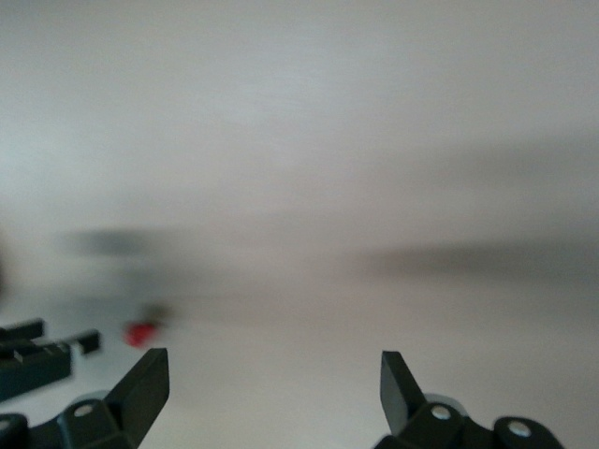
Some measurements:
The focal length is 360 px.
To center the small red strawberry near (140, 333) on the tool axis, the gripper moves 7.1 inches left and 3.9 inches down.
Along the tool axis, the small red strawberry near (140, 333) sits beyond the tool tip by 10.2 inches.
